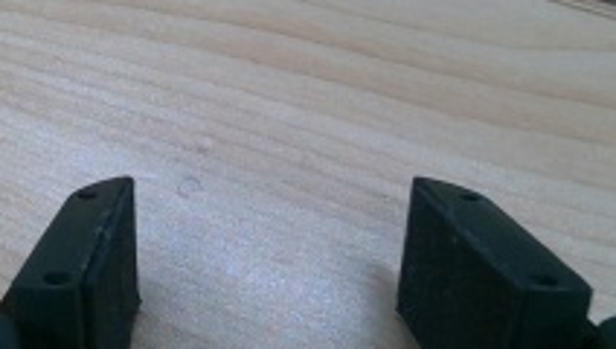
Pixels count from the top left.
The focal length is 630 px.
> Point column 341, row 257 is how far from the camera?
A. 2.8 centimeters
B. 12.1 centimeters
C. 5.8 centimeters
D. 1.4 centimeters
B. 12.1 centimeters
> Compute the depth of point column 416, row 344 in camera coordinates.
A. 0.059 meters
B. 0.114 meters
B. 0.114 meters
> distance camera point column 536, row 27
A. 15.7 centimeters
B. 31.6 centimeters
A. 15.7 centimeters
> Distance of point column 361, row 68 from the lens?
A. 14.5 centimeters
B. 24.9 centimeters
A. 14.5 centimeters
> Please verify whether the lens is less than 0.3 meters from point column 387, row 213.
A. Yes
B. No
A. Yes
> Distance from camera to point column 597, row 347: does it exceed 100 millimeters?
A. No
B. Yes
A. No
